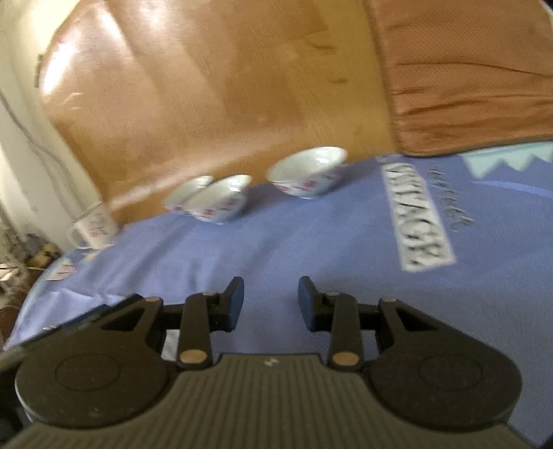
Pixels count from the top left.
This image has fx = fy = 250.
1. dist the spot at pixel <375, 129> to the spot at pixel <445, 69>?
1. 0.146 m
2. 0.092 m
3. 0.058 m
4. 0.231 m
1
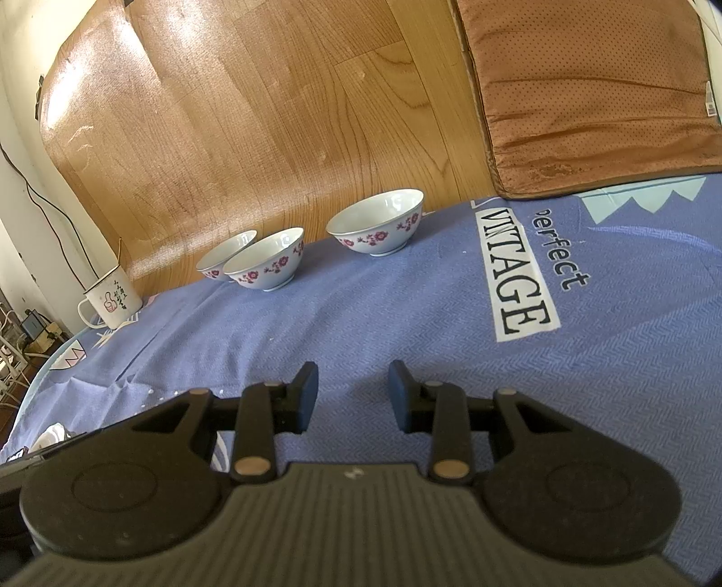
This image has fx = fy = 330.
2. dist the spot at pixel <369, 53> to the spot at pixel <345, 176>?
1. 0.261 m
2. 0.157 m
2
